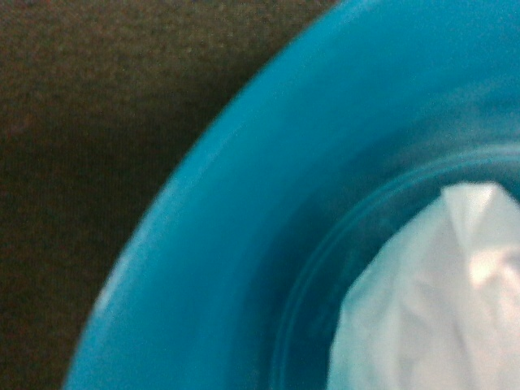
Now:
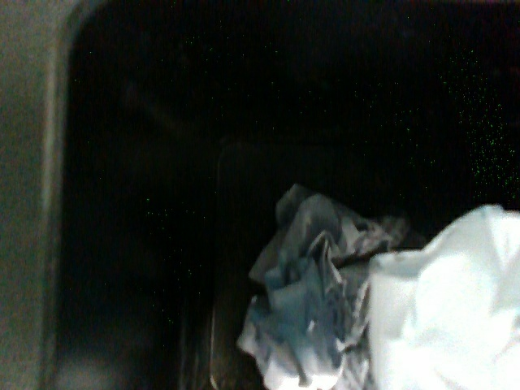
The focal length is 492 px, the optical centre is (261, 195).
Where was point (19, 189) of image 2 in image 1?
out of view
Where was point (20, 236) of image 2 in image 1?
out of view
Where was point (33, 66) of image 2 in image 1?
out of view
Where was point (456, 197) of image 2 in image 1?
out of view
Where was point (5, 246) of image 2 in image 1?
out of view
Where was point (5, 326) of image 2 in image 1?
out of view
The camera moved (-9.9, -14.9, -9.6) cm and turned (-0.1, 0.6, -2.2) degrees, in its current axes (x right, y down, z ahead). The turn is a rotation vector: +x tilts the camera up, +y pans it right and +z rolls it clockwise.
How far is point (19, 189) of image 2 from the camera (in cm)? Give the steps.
Same point in image 1: out of view, so can't triangulate
Depth by eye ≈ 18.3 cm
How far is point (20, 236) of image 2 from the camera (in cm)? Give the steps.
Same point in image 1: out of view, so can't triangulate
Depth by eye ≈ 18.3 cm
